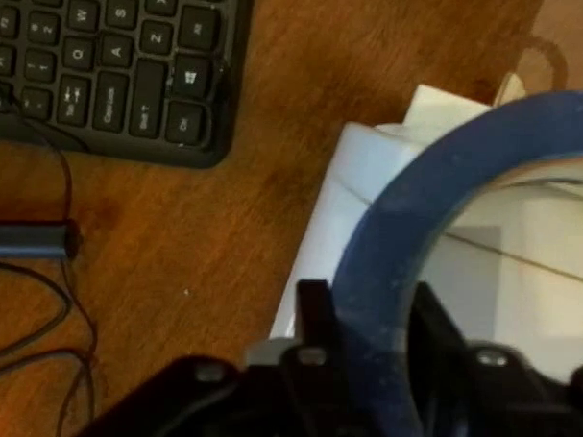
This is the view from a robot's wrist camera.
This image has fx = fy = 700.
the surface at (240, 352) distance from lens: 0.398 m
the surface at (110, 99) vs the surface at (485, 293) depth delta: 0.165 m
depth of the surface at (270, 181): 0.382 m
